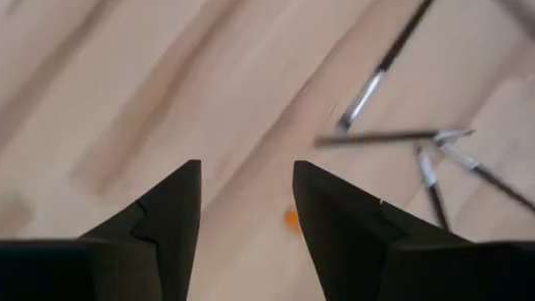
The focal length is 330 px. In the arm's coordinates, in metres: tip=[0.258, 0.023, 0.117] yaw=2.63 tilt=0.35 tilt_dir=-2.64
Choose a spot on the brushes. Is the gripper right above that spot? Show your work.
Brushes: at (390, 56)
Spot straight below the gripper: (200, 137)
Error right in the picture ≈ 0.151 m
Error up in the picture ≈ 0.061 m
Picture right, in the arm's axes = (cos(yaw), sin(yaw)) = (cos(2.63), sin(2.63)) = (-0.872, 0.490)
Picture up, in the arm's axes = (-sin(yaw), cos(yaw)) = (-0.490, -0.872)
Move = error right * picture right + error up * picture up = 0.151 * (-0.872, 0.490) + 0.061 * (-0.490, -0.872) = (-0.162, 0.021) m
Target = tip + move = (0.258, 0.023) + (-0.162, 0.021) = (0.096, 0.044) m
Distance to move = sqrt((-0.162)^2 + 0.021^2) = 0.163 m
Lined up (within 0.02 m)? 0.163 >= 0.02, so no
